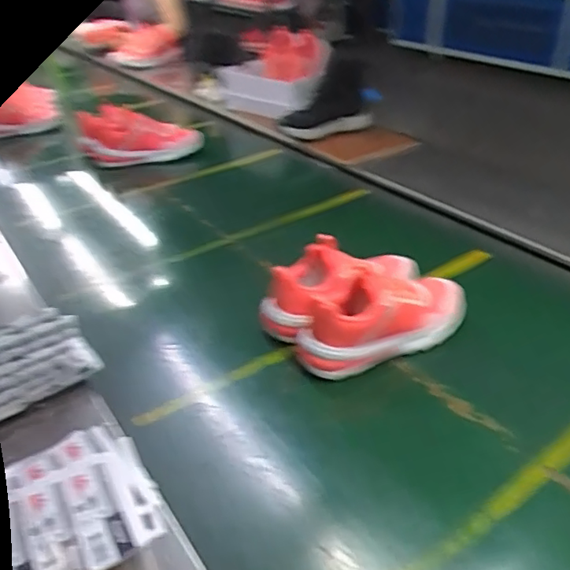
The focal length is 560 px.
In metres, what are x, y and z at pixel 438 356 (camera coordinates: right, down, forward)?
(0.303, 0.140, 1.109)

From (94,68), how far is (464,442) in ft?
7.456

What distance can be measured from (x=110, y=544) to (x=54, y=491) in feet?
0.330

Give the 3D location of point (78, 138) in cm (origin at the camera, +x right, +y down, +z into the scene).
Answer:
(-55.3, -39.3, 150.9)

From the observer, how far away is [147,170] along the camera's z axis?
147.9cm

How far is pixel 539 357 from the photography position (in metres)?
1.058

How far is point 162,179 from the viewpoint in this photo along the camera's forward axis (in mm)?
1479

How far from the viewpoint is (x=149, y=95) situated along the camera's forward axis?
6.949 feet

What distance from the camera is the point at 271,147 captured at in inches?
60.58

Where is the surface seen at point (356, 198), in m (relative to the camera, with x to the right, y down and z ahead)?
(0.157, -0.191, 1.241)

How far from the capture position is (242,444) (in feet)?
2.303

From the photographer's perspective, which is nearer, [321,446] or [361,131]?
[321,446]

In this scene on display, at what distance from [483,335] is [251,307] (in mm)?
468

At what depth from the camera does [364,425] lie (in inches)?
29.33

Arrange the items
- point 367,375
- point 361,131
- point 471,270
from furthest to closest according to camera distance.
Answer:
point 361,131 → point 471,270 → point 367,375

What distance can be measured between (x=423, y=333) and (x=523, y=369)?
0.377 meters

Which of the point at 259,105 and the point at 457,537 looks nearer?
the point at 457,537

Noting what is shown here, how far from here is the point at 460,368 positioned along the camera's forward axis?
1107mm

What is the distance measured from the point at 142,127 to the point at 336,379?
3.296ft

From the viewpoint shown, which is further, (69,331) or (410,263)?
(410,263)

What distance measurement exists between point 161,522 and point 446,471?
342mm

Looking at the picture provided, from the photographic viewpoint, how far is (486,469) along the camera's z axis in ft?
2.208

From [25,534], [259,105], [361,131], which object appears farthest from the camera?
[259,105]
